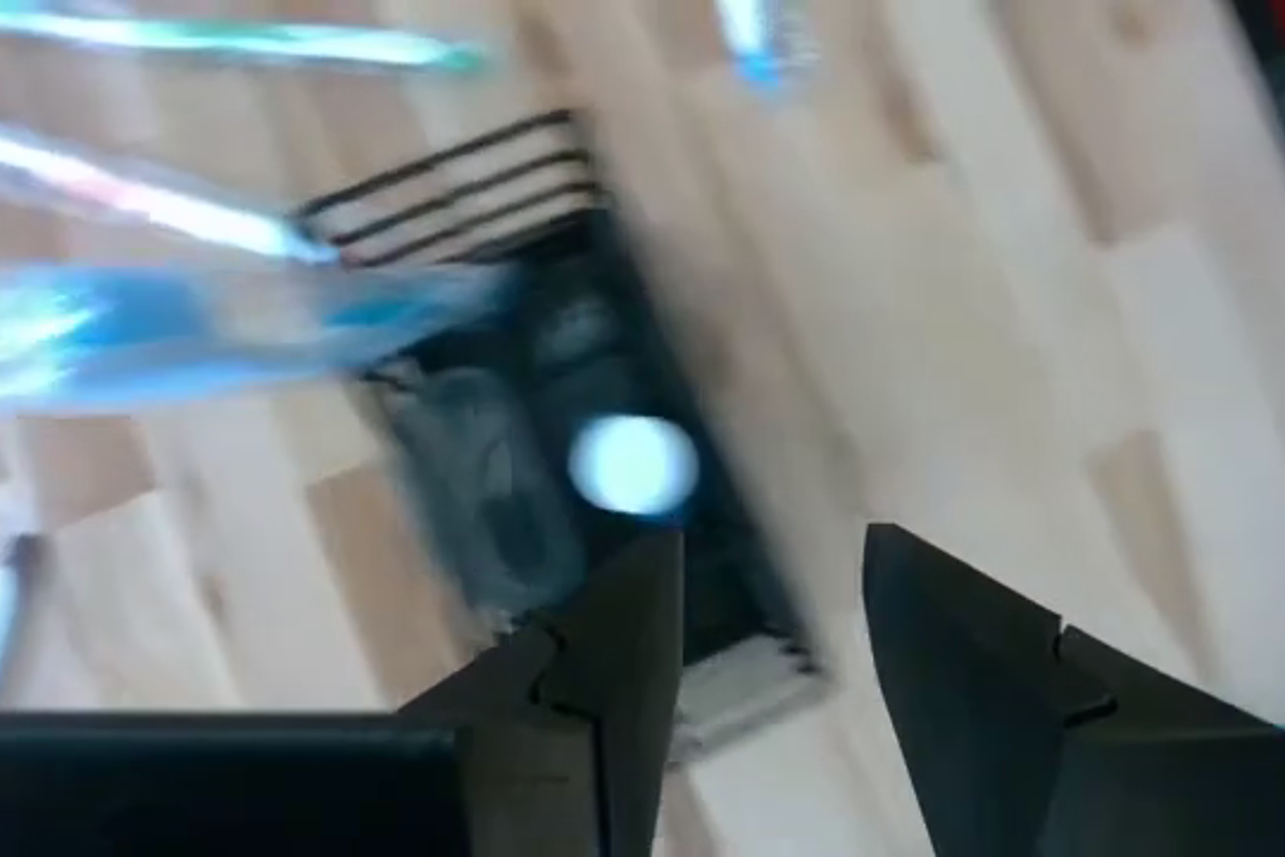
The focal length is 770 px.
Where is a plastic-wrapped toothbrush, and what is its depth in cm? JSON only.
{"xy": [22, 165], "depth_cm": 26.7}
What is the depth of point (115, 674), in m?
0.26
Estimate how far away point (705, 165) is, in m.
0.29
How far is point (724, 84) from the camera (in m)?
0.29
